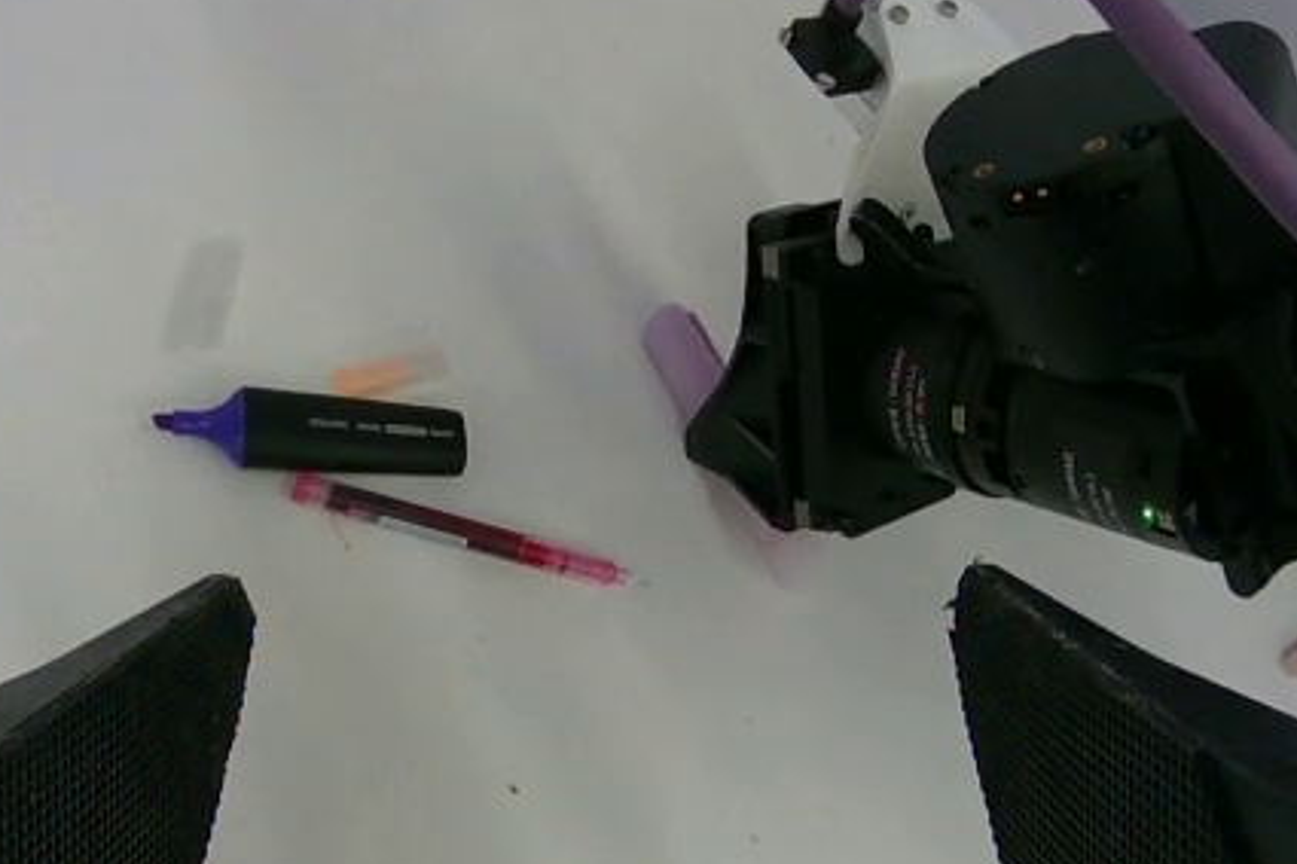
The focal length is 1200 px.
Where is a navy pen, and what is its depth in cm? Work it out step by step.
Pixel: (346, 432)
Endpoints: (153, 418), (466, 448)
Apparent size = √((466 - 153)² + (448 - 418)²) = 314 px
Real size ≈ 9.9 cm
Depth = focal length · real size / apparent size = 1200 · 9.9 / 314 = 37.8 cm
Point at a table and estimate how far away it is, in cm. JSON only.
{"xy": [71, 16], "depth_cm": 43.7}
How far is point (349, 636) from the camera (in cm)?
37.0
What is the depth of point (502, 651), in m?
0.386
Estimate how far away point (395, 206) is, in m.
0.451
